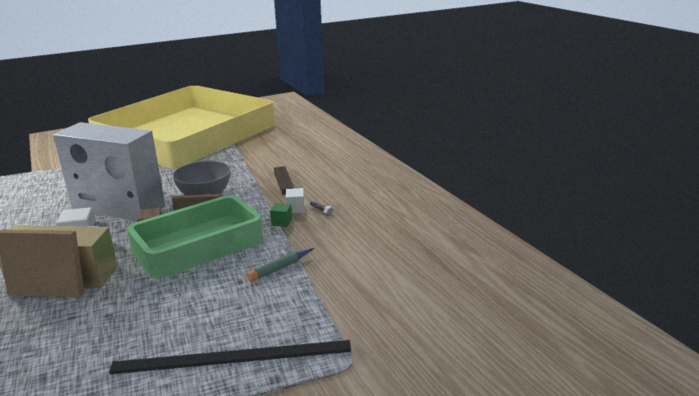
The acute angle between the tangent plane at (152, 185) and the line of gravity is 0 deg.
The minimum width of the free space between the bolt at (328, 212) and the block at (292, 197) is 0.8 cm.
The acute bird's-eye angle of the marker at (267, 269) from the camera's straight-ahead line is 50 deg.
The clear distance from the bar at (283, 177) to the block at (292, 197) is 3.7 cm.
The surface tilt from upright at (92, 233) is 90 deg.
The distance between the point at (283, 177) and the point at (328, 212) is 14.1 cm.
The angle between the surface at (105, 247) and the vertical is 0 deg.
